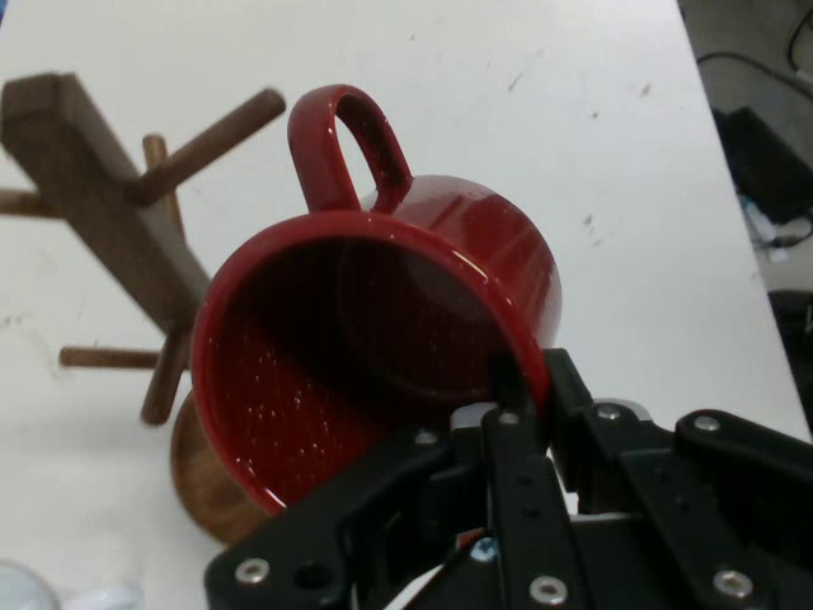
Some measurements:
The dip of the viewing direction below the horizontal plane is 61°.
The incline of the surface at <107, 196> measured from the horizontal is 79°.
